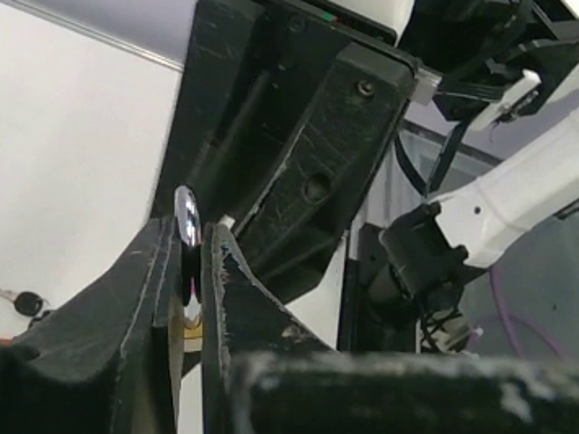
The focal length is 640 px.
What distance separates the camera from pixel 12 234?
58.4cm

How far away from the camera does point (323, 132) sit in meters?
0.20

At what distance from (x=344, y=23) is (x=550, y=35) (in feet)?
0.46

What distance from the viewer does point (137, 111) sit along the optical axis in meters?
0.73

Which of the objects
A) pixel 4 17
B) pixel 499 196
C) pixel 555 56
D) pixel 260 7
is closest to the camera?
pixel 260 7

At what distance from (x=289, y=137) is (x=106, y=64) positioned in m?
0.61

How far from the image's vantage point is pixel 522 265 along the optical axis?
0.84m

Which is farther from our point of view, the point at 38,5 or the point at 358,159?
the point at 38,5

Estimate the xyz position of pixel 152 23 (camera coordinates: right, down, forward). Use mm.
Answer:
(-181, -256, 815)

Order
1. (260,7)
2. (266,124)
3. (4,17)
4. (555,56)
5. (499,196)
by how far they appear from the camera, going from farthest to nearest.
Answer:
(4,17) → (499,196) → (555,56) → (266,124) → (260,7)

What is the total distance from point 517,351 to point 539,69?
1.693 ft

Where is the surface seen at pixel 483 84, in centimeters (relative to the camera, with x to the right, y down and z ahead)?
(8.6, -6.0, 29.3)

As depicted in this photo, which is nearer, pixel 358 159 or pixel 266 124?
pixel 358 159

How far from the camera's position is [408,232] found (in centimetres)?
61.5

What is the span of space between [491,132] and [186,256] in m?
0.82

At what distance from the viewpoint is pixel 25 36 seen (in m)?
0.73

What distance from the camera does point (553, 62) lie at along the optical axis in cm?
30.7

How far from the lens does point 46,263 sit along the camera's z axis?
1.914 ft

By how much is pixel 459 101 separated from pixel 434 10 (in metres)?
0.06

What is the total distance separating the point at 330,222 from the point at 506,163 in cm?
38.8

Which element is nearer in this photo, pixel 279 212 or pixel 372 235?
pixel 279 212

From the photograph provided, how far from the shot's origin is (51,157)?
0.65m

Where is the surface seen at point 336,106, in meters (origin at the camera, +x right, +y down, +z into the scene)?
(0.014, -0.035, 0.201)
